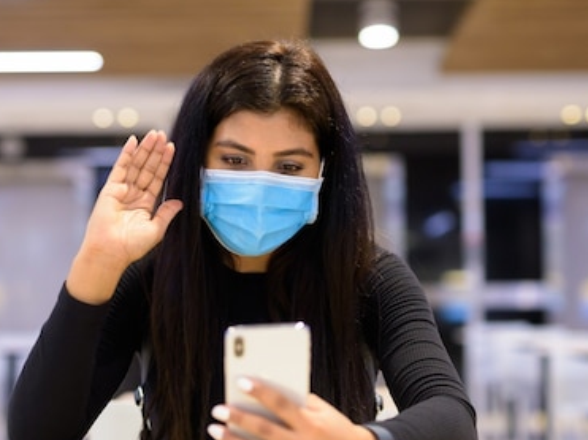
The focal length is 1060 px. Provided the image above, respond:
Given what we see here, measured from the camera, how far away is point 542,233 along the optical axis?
442 inches

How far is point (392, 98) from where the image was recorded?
31.5 feet

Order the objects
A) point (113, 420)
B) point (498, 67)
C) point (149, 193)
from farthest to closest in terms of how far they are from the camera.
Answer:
point (498, 67) > point (113, 420) > point (149, 193)

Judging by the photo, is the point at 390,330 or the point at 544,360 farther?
the point at 544,360

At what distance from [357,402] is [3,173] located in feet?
32.7

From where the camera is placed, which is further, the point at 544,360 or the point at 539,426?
the point at 539,426

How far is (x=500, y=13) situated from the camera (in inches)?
259

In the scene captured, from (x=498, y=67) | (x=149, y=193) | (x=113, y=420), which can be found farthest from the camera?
(x=498, y=67)

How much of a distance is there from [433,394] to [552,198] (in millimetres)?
10013

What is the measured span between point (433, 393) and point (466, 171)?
30.0 feet

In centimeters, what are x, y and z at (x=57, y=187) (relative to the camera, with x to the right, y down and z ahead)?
(-253, -35, 1135)

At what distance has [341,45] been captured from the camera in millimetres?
9393

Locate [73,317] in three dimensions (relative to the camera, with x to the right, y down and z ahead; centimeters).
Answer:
(-32, 14, 153)

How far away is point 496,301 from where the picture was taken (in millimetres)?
10856

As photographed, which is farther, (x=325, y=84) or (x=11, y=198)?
(x=11, y=198)

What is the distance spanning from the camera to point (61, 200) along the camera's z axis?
37.4 feet

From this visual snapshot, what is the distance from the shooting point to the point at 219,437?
1.29 meters

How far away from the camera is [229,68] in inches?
70.7

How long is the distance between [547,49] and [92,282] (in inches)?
259

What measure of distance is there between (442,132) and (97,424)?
880 cm

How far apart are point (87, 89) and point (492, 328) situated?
4304 mm

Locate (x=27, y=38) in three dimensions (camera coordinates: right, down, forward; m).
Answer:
(-1.69, -1.15, 6.72)

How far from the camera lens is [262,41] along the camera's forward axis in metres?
1.86
